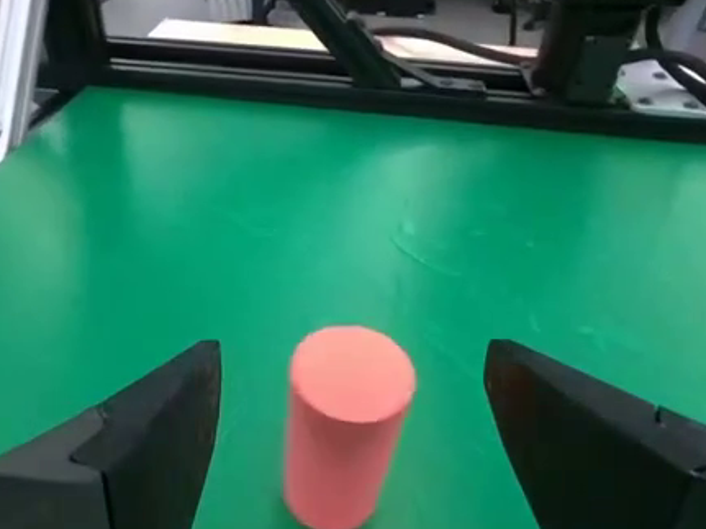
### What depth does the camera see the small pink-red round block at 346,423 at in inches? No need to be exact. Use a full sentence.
From where the picture was taken, the small pink-red round block at 346,423 is about 4 inches away.

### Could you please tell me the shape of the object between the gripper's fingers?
A cylinder

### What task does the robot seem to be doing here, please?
Grasping an object

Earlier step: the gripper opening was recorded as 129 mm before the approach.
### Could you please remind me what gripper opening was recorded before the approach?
The recorded gripper opening was 129 mm.

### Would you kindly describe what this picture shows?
Two dark gripper fingers are positioned on either side of a pinkish-red cylinder on a green surface, with a black frame and cables in the background.

